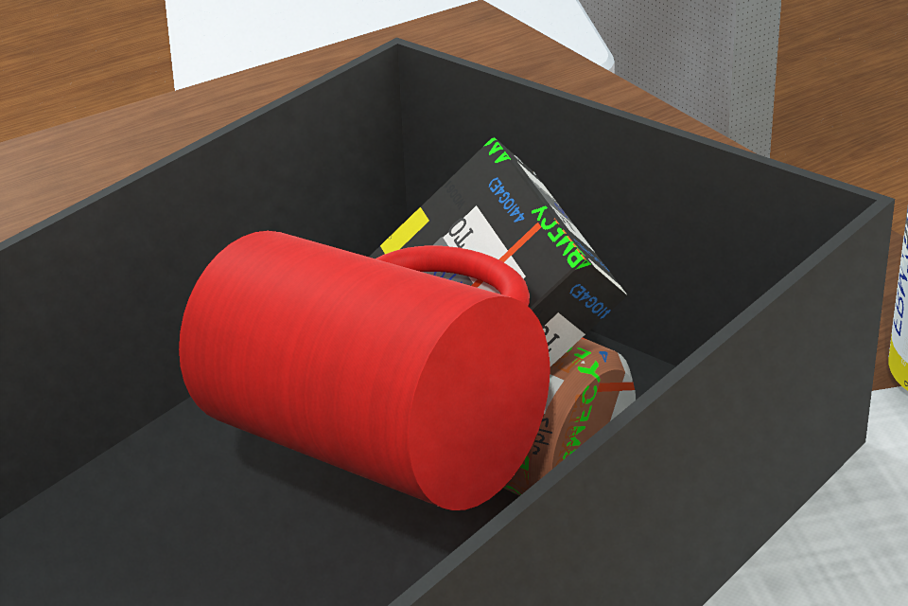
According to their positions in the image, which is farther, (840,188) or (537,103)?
(537,103)

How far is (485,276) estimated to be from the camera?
642mm

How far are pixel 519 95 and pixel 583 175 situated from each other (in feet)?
0.151

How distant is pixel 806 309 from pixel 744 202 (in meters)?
0.088

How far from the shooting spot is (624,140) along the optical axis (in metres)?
0.748

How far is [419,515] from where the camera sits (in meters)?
0.707

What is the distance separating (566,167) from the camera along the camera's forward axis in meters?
0.778

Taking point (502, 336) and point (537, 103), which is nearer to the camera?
point (502, 336)

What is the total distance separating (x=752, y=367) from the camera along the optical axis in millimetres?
624

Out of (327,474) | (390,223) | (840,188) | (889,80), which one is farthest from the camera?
(889,80)

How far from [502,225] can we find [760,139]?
5.884 ft

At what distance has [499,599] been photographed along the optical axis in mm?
534

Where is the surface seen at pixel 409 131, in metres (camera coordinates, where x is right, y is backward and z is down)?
(-0.022, -0.836, -0.083)

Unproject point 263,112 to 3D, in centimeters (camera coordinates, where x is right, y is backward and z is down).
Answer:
(-8.4, -75.8, -8.4)

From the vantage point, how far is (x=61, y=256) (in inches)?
27.25

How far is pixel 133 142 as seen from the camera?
1.001 meters

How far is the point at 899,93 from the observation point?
2662 millimetres

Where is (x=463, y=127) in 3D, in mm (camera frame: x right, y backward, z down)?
(5, -810, -82)

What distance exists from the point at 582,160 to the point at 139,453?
233mm

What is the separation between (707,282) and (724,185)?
0.051m

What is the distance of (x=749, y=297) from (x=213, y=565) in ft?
0.829

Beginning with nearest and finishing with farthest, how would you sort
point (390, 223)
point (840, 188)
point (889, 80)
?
point (840, 188)
point (390, 223)
point (889, 80)
